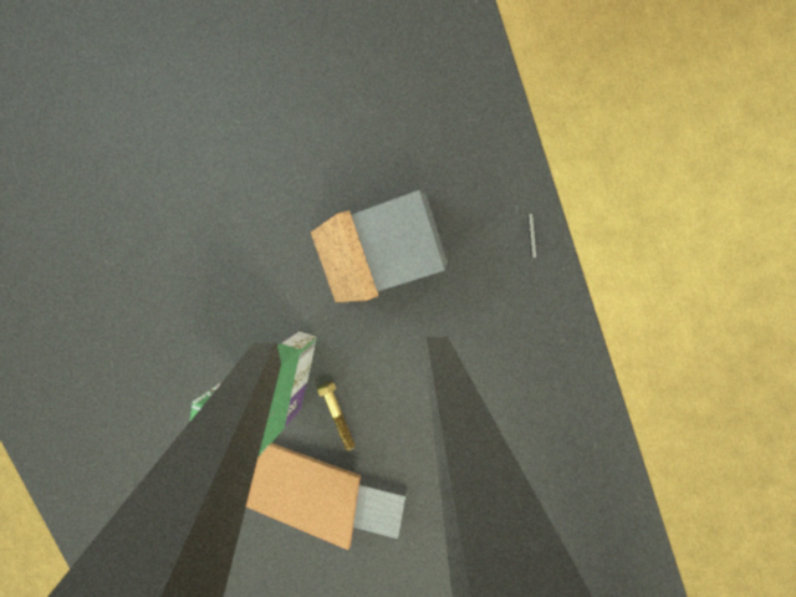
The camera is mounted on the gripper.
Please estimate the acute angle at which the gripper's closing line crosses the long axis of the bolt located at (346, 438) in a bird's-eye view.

71°

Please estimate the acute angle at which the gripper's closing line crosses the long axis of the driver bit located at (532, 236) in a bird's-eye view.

83°

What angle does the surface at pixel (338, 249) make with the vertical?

38°

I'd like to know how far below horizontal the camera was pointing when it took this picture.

76°

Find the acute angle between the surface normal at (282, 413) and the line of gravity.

90°

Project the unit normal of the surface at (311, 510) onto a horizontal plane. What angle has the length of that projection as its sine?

9°

